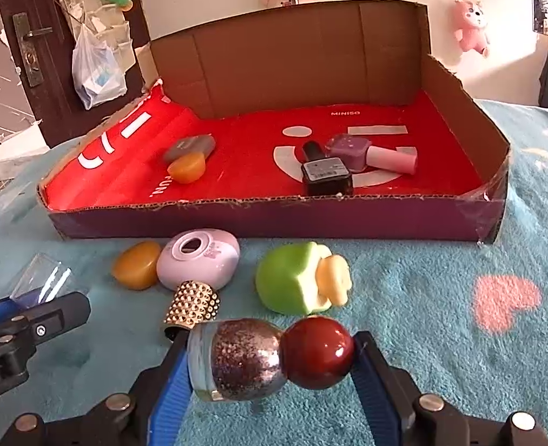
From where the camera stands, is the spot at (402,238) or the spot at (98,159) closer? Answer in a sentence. The spot at (402,238) is closer.
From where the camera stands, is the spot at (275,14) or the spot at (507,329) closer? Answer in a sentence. The spot at (507,329) is closer.
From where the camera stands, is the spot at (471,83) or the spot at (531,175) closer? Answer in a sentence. The spot at (531,175) is closer.
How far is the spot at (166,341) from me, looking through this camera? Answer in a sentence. The spot at (166,341) sits about 17.1 centimetres away.
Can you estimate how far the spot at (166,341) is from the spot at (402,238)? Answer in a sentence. I'd say 15.9 centimetres.
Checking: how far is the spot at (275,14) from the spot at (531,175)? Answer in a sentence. They're about 33.0 centimetres apart.
